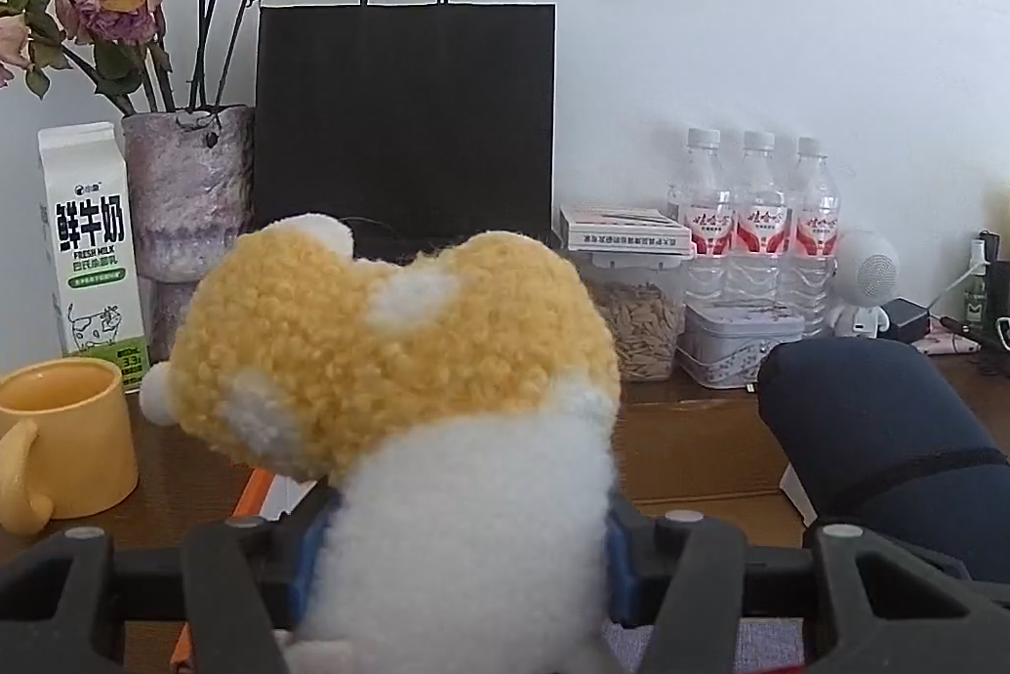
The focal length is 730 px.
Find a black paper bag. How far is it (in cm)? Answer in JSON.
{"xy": [404, 119], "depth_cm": 58.8}
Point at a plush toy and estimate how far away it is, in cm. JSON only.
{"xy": [412, 397], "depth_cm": 12.2}
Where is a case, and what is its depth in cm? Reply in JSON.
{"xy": [890, 437], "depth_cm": 16.7}
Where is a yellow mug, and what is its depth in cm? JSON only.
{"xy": [65, 442], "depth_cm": 38.4}
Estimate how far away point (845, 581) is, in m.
0.079
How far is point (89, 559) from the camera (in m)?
0.083
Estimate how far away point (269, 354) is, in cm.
13.3
